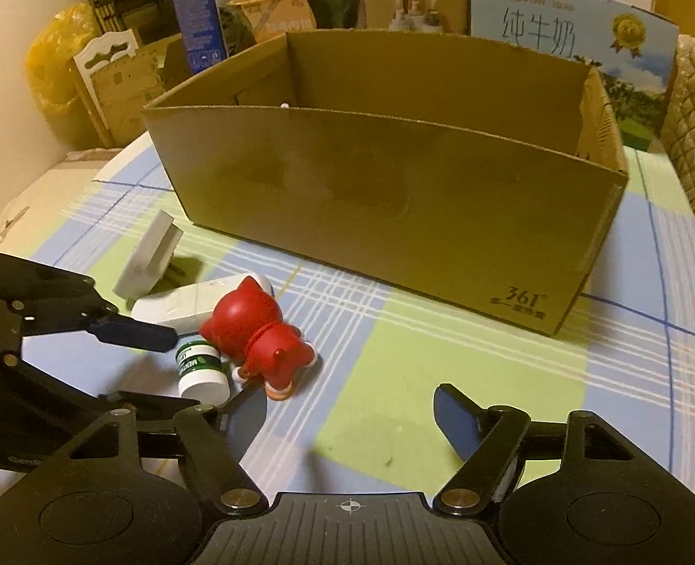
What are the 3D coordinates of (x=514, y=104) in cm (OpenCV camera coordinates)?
(16.0, -17.3, 30.7)

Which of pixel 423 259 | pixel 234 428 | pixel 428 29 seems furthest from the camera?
pixel 428 29

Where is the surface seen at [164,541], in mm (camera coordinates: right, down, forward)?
(-28, 38, 41)

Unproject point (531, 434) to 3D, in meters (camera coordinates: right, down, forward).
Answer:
(0.046, 0.037, 0.080)

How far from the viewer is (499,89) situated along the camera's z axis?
304 mm

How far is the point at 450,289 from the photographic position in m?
0.236

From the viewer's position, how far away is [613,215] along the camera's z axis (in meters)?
0.142

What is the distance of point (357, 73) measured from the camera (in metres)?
0.363

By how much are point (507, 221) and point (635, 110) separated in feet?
1.264

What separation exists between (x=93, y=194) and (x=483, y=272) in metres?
0.495

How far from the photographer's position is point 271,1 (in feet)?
1.246

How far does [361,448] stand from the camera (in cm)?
19.0

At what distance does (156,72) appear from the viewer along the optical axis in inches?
36.90

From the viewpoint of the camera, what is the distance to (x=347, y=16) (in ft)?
1.364

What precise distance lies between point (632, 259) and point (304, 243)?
0.915ft

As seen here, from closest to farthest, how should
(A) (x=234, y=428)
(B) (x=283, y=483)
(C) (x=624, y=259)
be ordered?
(A) (x=234, y=428), (B) (x=283, y=483), (C) (x=624, y=259)

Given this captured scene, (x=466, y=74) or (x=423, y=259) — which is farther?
(x=466, y=74)

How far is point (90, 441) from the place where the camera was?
66 millimetres

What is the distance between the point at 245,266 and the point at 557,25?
43.7 cm

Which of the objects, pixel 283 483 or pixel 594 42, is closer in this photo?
pixel 283 483

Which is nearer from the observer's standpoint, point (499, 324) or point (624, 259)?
point (499, 324)

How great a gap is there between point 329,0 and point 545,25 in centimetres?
26.6

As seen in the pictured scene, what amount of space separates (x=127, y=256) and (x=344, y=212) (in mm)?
233
